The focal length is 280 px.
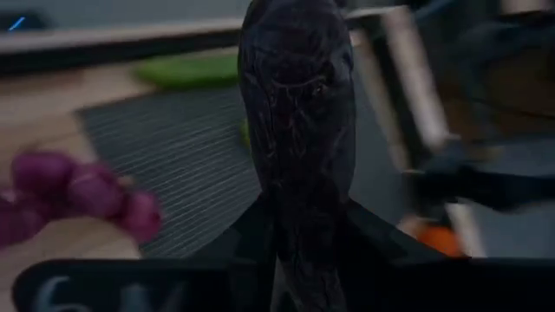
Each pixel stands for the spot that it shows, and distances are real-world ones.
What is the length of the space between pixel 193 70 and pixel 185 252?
0.707 feet

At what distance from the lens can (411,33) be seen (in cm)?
66.1

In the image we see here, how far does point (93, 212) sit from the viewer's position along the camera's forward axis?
238mm

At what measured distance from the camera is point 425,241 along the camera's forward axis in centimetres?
54.9

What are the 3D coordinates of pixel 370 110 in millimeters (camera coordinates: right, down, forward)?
(174, -92, 535)

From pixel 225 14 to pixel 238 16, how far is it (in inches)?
0.78

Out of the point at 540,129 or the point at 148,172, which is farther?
the point at 540,129

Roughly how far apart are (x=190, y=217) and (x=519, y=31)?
2.289 meters

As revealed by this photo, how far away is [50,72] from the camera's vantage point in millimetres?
275

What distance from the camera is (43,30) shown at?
273mm

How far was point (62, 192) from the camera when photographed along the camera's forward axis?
0.737ft

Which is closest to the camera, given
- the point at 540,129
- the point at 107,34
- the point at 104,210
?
the point at 104,210

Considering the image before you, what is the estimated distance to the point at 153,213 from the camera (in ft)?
0.888

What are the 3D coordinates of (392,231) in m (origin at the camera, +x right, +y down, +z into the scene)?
(0.029, 0.019, 0.072)

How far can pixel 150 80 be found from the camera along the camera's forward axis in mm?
323

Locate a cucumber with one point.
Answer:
(187, 70)

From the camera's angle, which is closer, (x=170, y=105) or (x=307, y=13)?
(x=307, y=13)

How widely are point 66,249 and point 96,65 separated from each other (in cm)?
18.9
